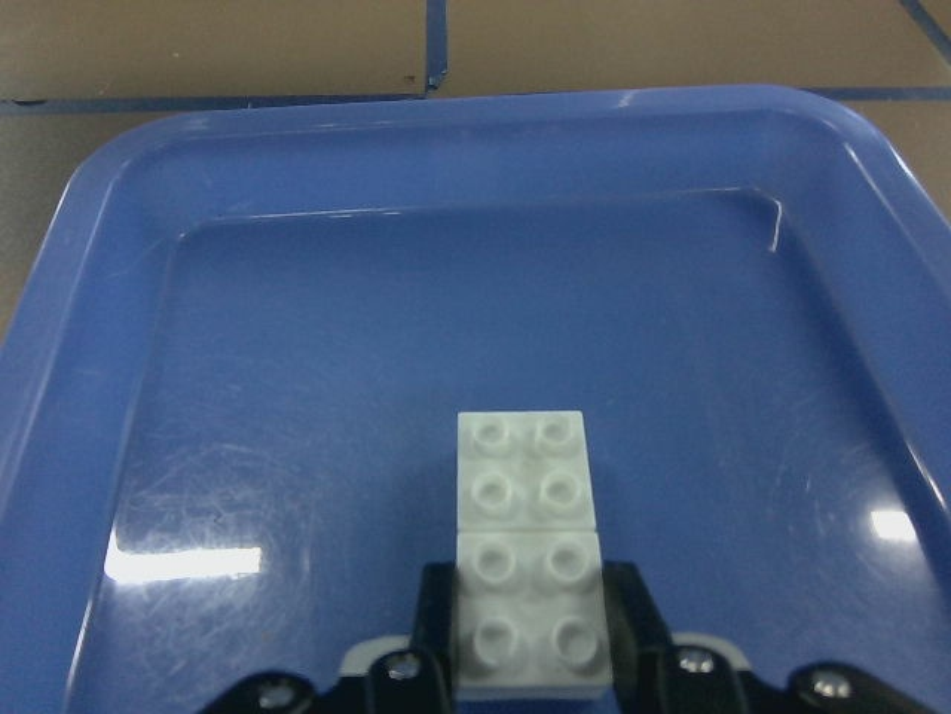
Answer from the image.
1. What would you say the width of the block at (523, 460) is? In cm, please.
3.1
